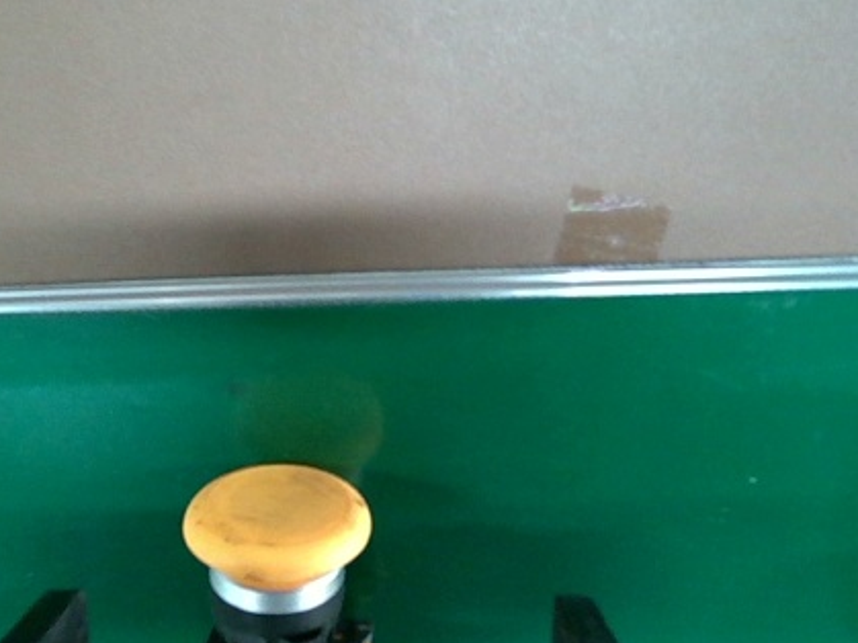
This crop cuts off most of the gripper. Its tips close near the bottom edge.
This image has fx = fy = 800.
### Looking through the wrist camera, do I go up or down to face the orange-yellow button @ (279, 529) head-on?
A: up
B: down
A

